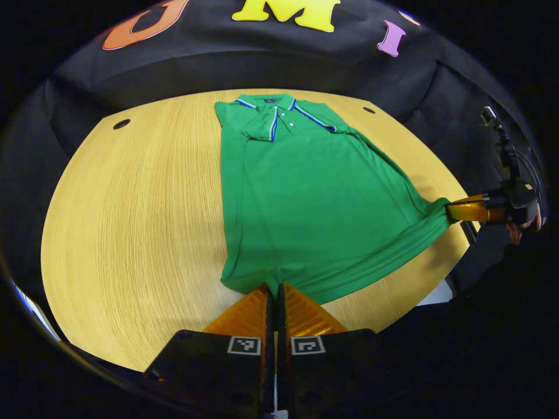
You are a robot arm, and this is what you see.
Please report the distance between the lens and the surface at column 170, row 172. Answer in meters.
0.247
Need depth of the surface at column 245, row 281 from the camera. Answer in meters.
0.172
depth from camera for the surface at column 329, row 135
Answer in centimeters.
35.6
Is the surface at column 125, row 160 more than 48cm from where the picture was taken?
No
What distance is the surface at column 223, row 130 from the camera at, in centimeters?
31.2
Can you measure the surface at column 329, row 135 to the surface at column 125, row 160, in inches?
16.3
